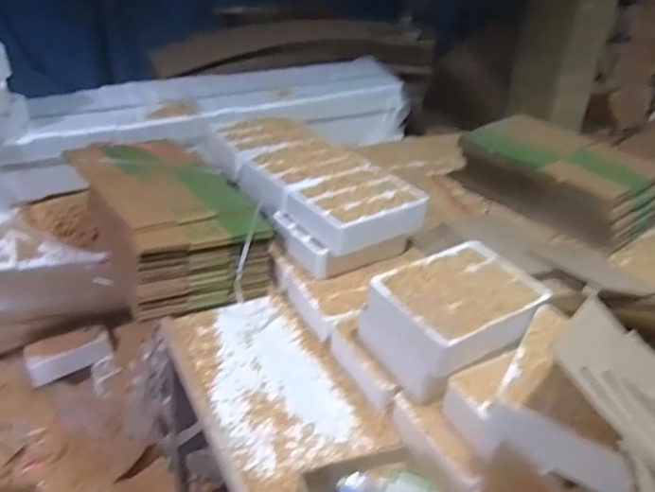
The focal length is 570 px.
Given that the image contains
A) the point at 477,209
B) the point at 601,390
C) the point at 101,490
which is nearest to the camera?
the point at 601,390

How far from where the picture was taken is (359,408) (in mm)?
970

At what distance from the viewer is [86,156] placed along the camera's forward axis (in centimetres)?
127.0

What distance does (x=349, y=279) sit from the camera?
3.794ft

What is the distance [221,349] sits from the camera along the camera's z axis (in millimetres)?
1063

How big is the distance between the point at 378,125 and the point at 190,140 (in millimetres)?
630

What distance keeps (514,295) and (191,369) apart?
56.9 centimetres

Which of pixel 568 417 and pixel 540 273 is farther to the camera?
pixel 540 273

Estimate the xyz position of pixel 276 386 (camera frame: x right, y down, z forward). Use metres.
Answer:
(-0.089, 0.247, 0.994)

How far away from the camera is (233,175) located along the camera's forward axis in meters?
1.335

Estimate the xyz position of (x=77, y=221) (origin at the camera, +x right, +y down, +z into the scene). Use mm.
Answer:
(-666, -64, 1505)

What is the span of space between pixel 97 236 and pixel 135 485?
2.336 feet

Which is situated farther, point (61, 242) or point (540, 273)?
point (61, 242)

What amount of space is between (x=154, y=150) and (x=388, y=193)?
616 millimetres

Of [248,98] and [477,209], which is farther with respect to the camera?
[248,98]

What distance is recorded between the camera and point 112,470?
63.46 inches

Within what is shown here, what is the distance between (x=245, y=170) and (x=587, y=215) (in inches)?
30.71

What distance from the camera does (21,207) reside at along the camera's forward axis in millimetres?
1518

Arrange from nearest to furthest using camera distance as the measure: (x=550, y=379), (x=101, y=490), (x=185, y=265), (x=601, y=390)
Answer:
(x=601, y=390)
(x=550, y=379)
(x=185, y=265)
(x=101, y=490)

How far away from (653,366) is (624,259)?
65.9 centimetres

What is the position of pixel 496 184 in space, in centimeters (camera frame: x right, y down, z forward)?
(43.3, -15.9, 145.0)

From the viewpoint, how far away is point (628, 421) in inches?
25.33

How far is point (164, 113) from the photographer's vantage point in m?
1.593
